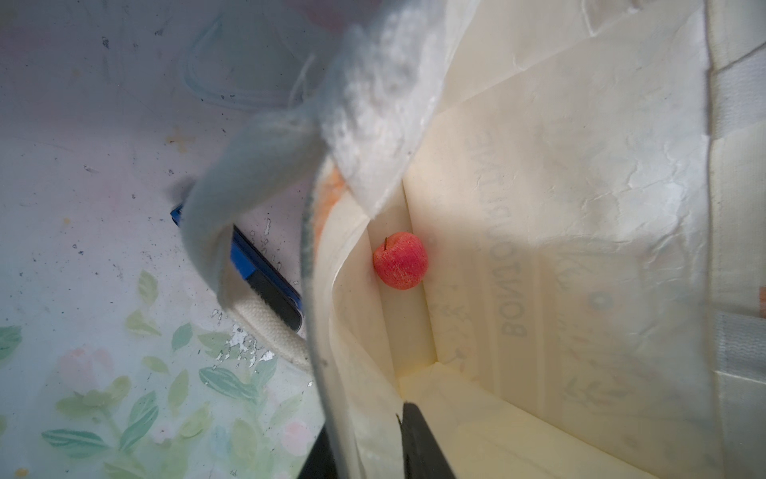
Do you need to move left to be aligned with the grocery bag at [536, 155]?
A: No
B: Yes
A: No
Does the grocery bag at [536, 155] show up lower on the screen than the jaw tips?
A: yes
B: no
B: no
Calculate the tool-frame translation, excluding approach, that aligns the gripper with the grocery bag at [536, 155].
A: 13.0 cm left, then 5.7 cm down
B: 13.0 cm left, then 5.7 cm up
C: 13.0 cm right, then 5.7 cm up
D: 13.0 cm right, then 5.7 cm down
C: 13.0 cm right, then 5.7 cm up
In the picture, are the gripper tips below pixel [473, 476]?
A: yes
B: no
B: no
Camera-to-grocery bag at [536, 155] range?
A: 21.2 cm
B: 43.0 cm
A: 21.2 cm
